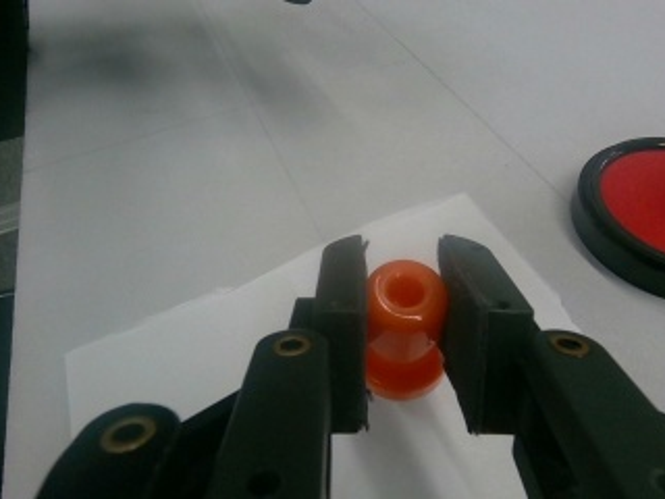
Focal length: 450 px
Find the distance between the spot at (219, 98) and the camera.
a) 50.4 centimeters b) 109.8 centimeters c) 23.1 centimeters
c)
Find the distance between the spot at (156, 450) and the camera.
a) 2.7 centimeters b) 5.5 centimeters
b)
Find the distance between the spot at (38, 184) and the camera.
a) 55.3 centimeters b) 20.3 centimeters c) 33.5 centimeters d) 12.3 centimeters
b)
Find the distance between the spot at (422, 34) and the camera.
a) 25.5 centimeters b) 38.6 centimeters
a)
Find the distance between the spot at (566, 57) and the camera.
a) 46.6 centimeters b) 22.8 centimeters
b)
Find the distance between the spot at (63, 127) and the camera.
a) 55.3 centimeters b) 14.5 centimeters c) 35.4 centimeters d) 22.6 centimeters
d)
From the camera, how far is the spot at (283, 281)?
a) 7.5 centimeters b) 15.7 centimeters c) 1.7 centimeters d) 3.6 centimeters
b)
